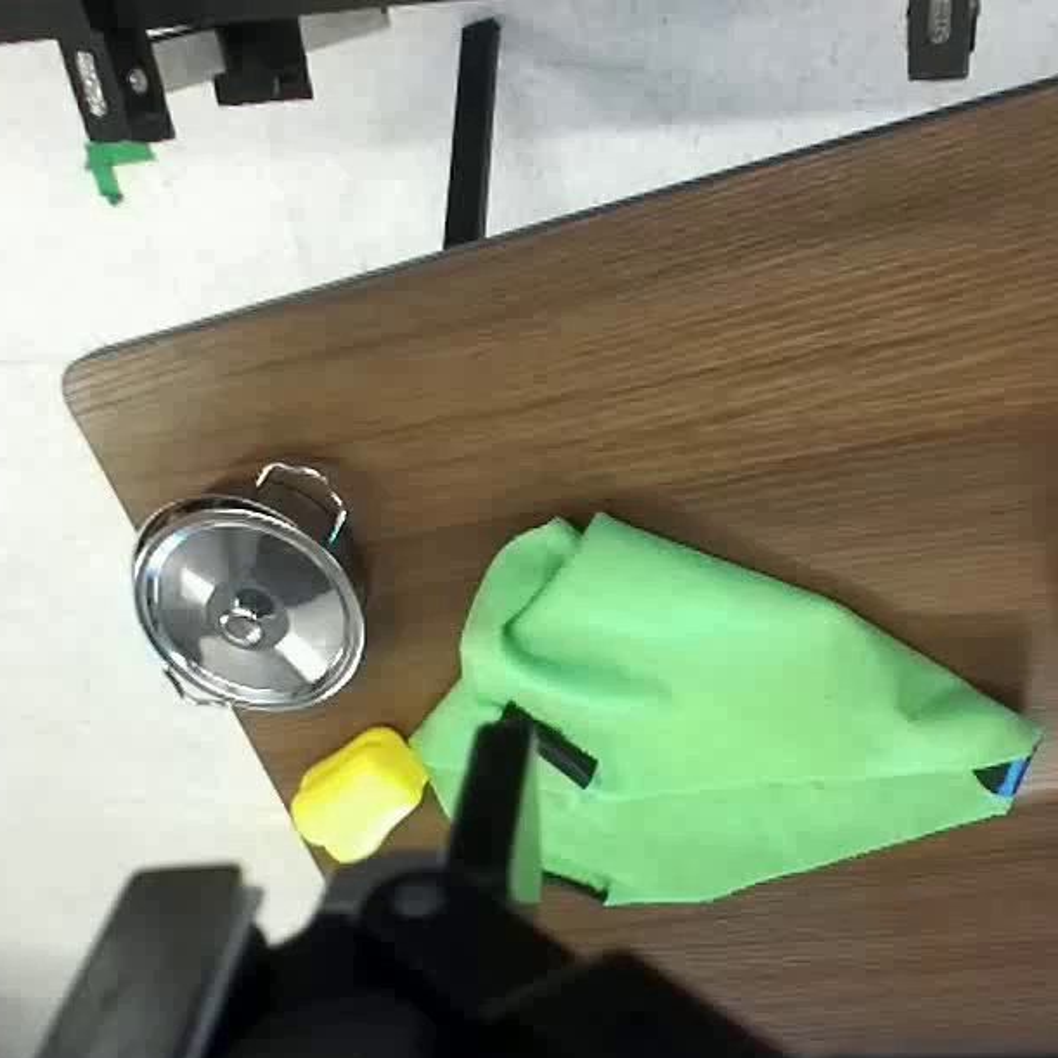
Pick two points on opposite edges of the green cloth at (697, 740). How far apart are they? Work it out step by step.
True size ≈ 21.0 cm
Endpoints: (462, 639), (917, 836)
Apparent size = √((917 − 462)² + (836 − 639)²) = 496 px
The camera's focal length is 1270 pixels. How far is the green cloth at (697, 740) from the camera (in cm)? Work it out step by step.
Depth = focal length × true size ÷ apparent size = 1270 × 21.0 ÷ 496 = 53.8 cm
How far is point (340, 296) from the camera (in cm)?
48.9
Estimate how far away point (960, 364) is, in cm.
45.1
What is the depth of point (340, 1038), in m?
0.111
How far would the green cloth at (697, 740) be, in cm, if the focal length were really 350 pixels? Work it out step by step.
Depth = focal length × true size ÷ apparent size = 350 × 21.0 ÷ 496 = 14.8 cm
